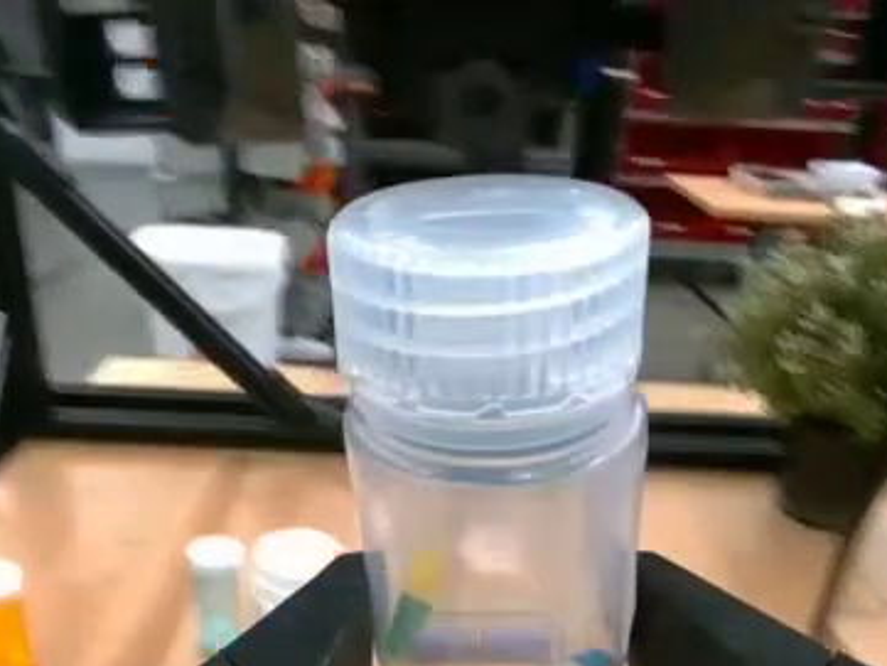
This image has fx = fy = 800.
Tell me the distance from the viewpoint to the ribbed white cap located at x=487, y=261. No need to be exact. approximately 0.08 metres
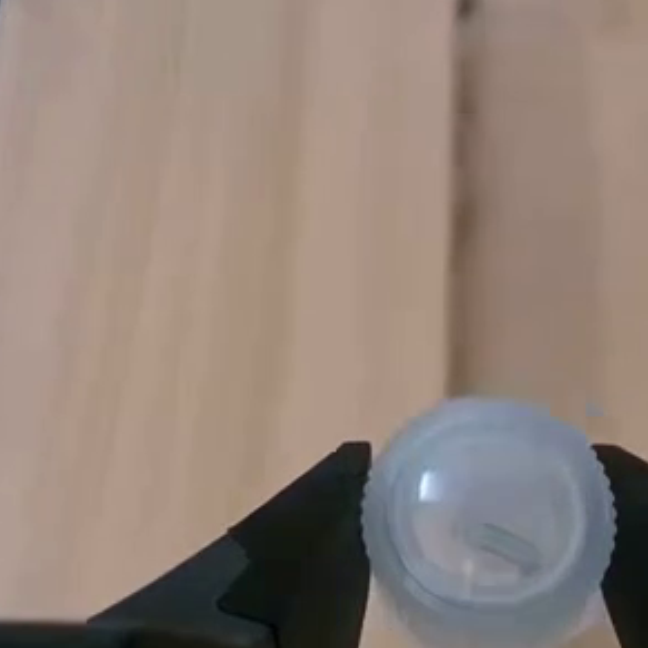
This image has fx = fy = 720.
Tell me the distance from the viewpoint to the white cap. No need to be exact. approximately 0.08 metres
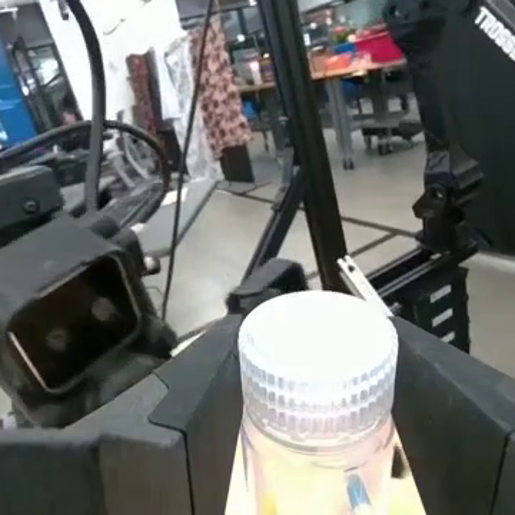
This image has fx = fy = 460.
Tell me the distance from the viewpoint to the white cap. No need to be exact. approximately 0.09 metres
